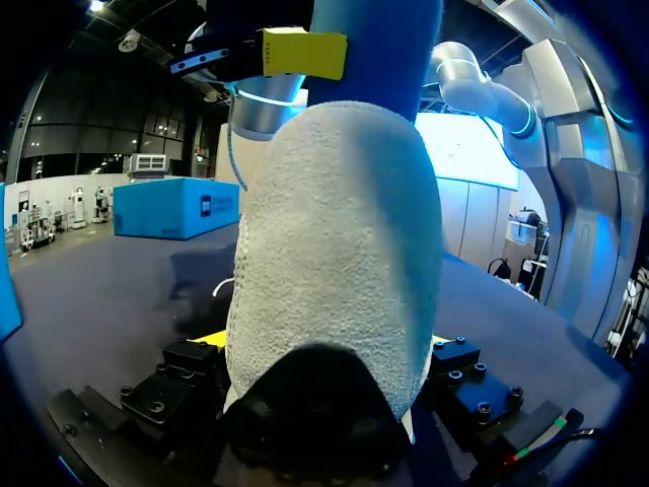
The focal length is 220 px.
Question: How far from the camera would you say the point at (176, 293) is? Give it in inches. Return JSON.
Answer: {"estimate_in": 7.3}

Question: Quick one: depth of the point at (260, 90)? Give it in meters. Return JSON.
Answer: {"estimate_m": 0.251}

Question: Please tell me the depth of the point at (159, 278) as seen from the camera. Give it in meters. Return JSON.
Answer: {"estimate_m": 0.213}

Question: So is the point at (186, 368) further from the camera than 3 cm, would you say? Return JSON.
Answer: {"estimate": true}

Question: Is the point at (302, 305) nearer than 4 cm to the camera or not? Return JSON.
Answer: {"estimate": false}

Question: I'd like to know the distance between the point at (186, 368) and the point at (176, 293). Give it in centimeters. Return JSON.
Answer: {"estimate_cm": 15.5}

